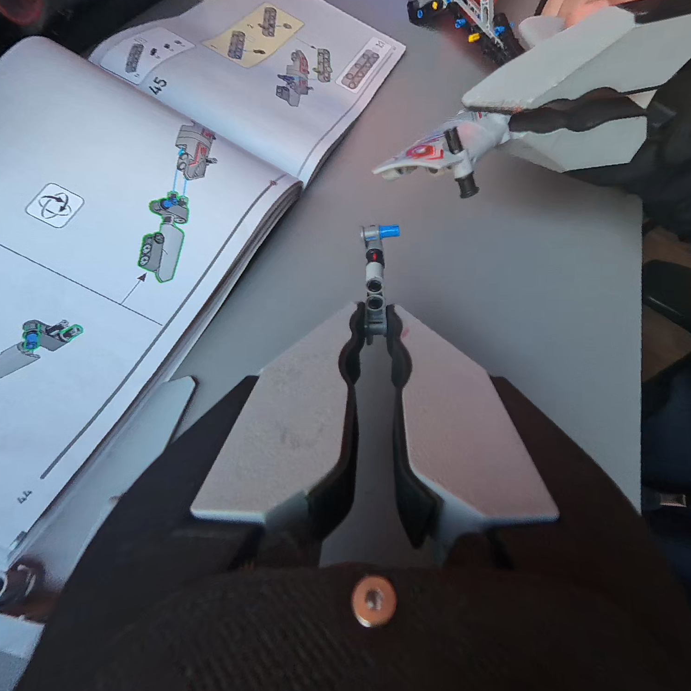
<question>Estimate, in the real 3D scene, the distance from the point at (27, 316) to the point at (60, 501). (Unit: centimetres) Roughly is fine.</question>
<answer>7</answer>
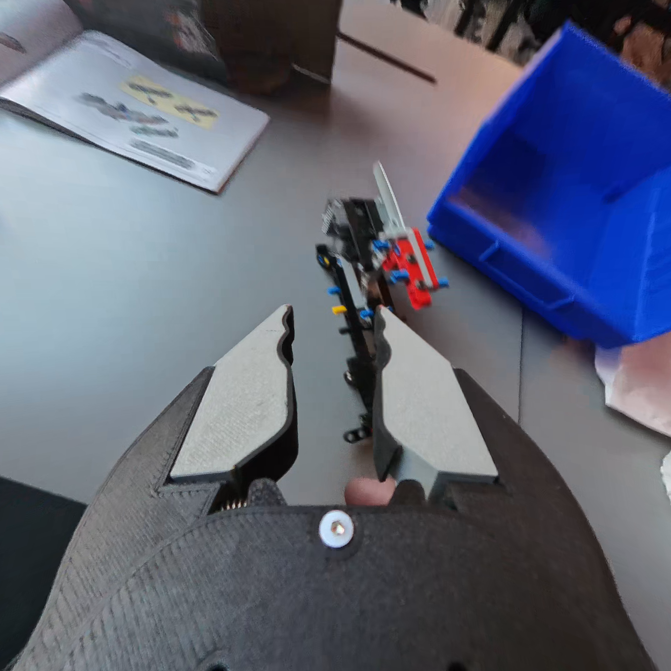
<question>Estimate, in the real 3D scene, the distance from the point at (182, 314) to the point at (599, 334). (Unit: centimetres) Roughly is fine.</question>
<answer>35</answer>
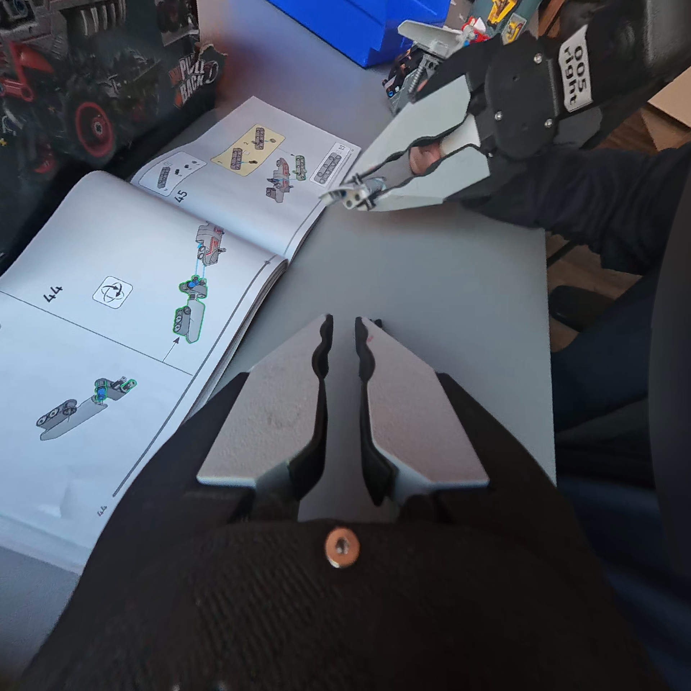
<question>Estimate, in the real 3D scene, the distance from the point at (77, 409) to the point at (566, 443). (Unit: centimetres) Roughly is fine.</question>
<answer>38</answer>
